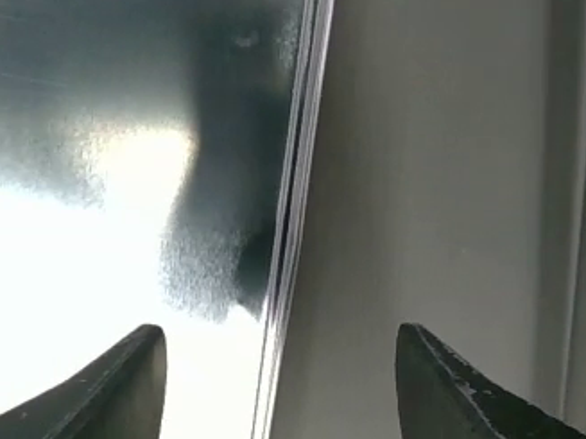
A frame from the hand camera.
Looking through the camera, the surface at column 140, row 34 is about 6.2 inches away.
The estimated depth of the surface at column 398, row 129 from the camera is 6.3 inches.
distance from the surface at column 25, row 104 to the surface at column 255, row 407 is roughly 3.7 inches
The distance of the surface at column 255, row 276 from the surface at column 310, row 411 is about 1.6 inches.
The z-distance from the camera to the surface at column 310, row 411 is 7.1 inches.
